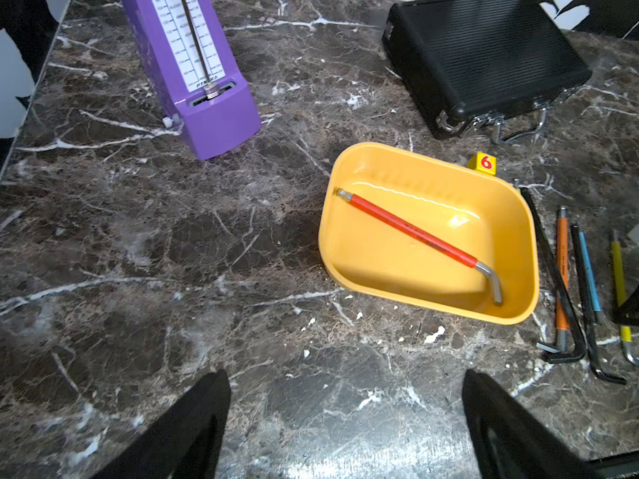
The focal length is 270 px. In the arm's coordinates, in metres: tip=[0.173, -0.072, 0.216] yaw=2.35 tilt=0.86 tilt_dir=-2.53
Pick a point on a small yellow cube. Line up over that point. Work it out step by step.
Small yellow cube: pixel (482, 162)
Where the gripper would land: (313, 358)
Error right in the image: about 0.220 m
Error up in the image: about 0.233 m
Image right, in the arm's axes = (cos(yaw), sin(yaw)) = (cos(2.35), sin(2.35)) = (-0.703, 0.711)
Image up, in the arm's axes = (-sin(yaw), cos(yaw)) = (-0.711, -0.703)
Move = error right * image right + error up * image up = 0.220 * (-0.703, 0.711) + 0.233 * (-0.711, -0.703) = (-0.320, -0.007) m
Target = tip + move = (0.173, -0.072) + (-0.320, -0.007) = (-0.147, -0.079) m
Distance to move = sqrt((-0.320)^2 + (-0.007)^2) = 0.320 m
Lined up to begin with (within 0.02 m)? 0.320 >= 0.02, so no
